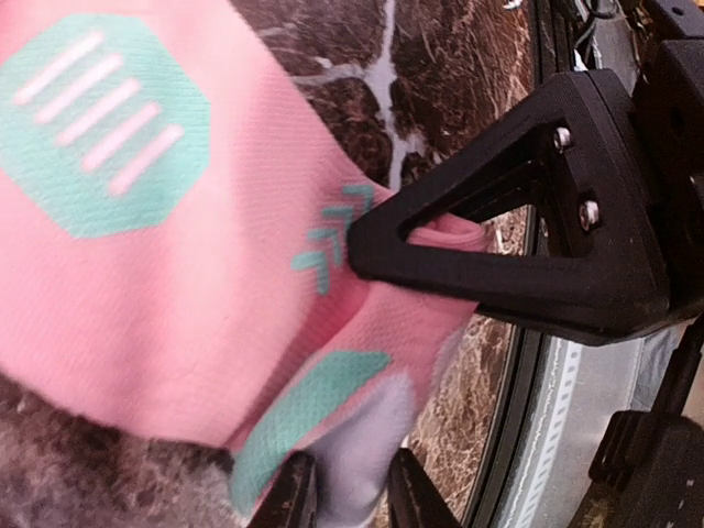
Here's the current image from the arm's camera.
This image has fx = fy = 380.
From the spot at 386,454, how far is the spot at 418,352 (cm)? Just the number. 2.7
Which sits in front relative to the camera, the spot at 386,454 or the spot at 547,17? spot at 386,454
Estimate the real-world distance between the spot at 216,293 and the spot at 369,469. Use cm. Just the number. 5.6
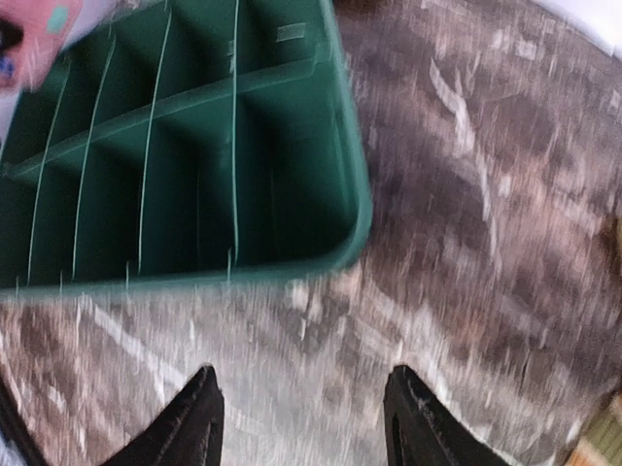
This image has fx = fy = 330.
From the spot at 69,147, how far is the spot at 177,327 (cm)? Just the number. 16.3
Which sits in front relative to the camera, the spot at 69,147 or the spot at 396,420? spot at 396,420
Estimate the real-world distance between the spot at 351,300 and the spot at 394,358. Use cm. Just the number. 4.6
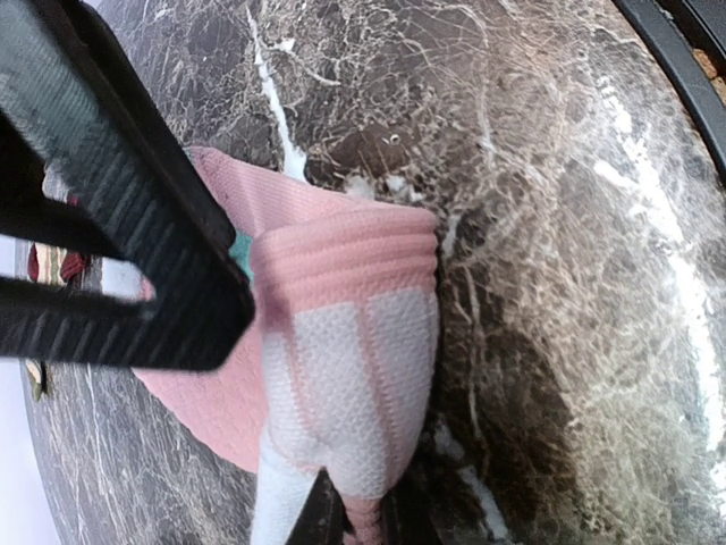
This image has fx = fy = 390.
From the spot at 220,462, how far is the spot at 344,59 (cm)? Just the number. 16.0
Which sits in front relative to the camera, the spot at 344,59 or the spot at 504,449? spot at 504,449
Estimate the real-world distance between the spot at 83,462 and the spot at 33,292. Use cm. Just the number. 31.5
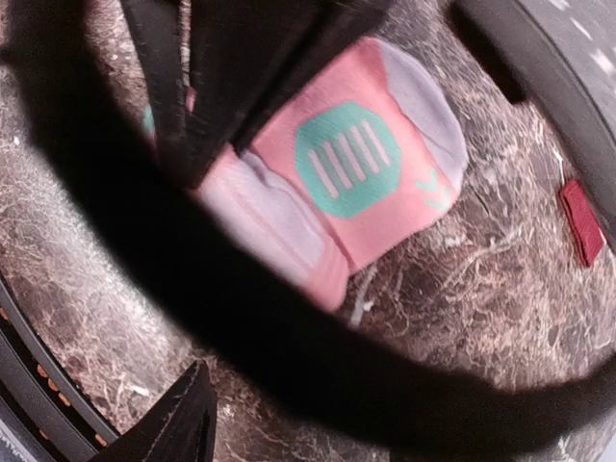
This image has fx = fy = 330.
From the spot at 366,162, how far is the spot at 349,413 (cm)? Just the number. 12.2
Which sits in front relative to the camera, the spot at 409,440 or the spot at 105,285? spot at 409,440
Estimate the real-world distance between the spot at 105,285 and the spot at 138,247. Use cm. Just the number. 2.3
